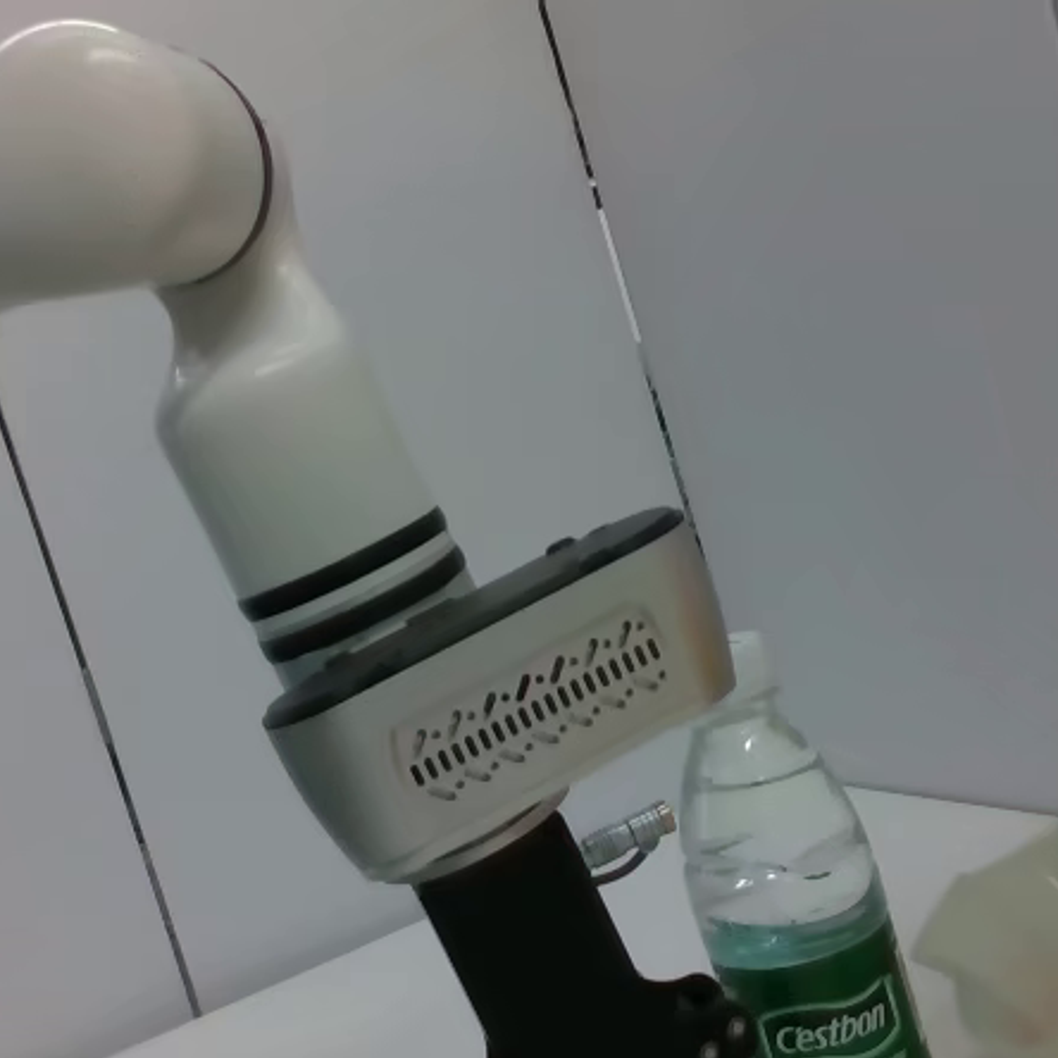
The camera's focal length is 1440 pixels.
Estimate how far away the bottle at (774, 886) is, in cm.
45.1
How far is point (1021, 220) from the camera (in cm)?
65.6
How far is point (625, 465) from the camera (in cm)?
96.5
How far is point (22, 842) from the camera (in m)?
0.824
